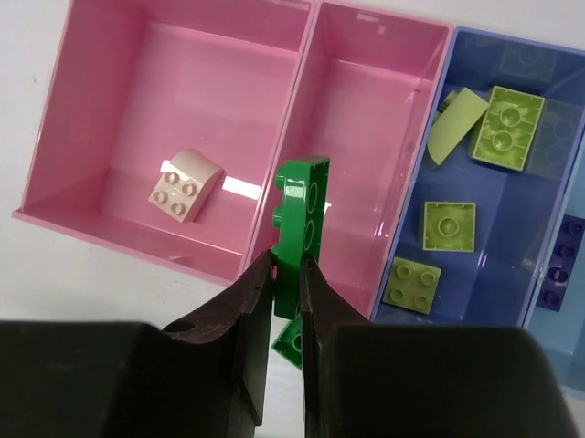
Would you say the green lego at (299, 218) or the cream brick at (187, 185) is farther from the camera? cream brick
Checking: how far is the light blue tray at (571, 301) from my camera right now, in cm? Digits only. 23.9
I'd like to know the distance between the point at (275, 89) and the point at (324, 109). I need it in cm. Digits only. 4.0
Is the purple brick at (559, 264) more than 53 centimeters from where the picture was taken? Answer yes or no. no
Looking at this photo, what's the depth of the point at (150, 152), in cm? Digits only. 28.1
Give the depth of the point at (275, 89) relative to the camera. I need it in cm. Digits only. 26.7
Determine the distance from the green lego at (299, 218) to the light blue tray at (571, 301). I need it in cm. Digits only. 21.9
